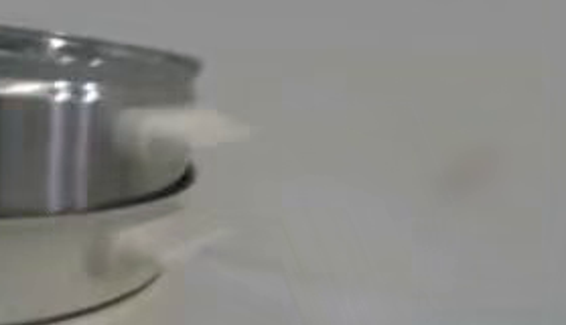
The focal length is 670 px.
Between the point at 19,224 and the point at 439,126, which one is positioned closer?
the point at 19,224

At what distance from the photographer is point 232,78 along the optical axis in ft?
2.279

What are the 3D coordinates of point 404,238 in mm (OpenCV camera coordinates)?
(123, 77, 673)

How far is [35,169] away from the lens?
0.301m

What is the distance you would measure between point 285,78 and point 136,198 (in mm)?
359

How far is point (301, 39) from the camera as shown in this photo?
678mm

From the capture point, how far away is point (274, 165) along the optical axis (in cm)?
69.2

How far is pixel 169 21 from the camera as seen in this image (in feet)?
2.346

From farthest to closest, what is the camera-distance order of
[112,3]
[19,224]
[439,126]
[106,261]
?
[112,3] > [439,126] > [106,261] > [19,224]

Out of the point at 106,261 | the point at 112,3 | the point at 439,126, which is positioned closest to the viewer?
the point at 106,261

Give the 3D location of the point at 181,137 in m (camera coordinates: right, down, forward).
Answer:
(-0.056, -0.014, 0.374)

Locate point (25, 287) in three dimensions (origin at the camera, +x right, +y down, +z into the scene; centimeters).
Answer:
(-12.3, 6.0, 31.7)

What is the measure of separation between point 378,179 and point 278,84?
139 millimetres

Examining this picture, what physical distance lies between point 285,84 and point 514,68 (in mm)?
223

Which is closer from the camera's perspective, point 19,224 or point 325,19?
point 19,224

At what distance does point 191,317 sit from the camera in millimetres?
597

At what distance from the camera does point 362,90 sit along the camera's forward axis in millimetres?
670

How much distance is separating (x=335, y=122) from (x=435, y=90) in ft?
0.335

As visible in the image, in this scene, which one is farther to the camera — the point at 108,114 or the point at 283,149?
the point at 283,149

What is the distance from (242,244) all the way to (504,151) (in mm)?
281

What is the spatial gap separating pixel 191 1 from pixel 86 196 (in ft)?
1.398

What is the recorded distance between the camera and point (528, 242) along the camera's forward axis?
65.2 cm

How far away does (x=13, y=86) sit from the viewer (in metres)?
0.290
